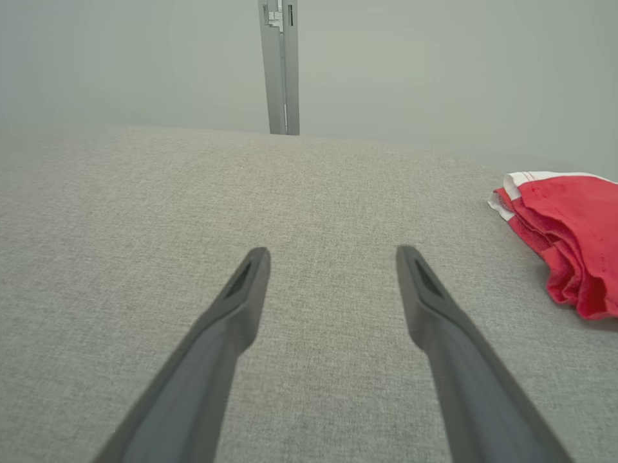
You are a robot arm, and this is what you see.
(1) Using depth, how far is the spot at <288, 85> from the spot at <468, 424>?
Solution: 74.0 cm
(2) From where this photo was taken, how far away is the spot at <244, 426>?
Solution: 15.7 cm
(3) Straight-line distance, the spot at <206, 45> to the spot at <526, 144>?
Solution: 73.4 cm
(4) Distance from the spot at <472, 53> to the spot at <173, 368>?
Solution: 74.3 cm
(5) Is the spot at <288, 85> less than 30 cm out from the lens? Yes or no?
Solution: no
